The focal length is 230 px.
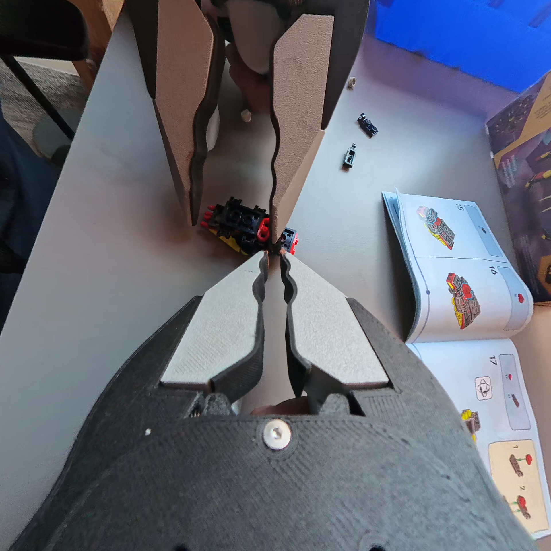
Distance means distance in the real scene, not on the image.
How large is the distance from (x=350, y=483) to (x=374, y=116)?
10.80 inches

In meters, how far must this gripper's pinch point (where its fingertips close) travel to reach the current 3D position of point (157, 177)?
0.099

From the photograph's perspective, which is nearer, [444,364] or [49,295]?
[49,295]

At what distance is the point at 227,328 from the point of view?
3.19 inches

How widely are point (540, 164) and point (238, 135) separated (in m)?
0.266

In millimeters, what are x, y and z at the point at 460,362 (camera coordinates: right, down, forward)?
(140, 66, 175)

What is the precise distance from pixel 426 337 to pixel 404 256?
0.063m

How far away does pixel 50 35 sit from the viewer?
0.747 feet

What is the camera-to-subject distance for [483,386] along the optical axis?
176mm

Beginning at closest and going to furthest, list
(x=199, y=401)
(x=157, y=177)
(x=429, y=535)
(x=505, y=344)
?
1. (x=429, y=535)
2. (x=199, y=401)
3. (x=157, y=177)
4. (x=505, y=344)

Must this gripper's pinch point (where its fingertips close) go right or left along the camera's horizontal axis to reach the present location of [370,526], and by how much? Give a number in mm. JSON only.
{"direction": "right", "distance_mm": 16}

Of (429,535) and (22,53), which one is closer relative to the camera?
(429,535)

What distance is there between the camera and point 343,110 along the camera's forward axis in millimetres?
215

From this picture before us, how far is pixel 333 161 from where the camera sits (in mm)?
199

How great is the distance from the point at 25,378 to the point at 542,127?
422 mm

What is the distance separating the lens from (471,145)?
243 mm

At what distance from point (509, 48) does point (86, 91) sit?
1.297 meters

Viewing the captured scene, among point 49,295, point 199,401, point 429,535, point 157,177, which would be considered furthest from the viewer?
point 157,177

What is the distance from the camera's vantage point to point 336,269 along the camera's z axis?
0.177 metres

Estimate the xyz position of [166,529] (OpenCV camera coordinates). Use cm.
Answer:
(-1.8, 4.2, 3.8)

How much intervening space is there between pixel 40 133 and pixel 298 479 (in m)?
1.287

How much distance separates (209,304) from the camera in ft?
0.301

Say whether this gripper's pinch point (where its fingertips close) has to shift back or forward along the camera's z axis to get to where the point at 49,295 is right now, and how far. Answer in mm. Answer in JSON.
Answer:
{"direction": "back", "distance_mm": 20}

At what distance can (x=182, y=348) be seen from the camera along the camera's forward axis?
0.241ft

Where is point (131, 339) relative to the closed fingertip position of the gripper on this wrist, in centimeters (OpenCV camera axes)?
(-8.4, 5.2, -1.6)

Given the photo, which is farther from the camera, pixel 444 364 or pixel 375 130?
pixel 375 130

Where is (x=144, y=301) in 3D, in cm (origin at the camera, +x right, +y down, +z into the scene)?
(-8.1, 1.6, 14.3)
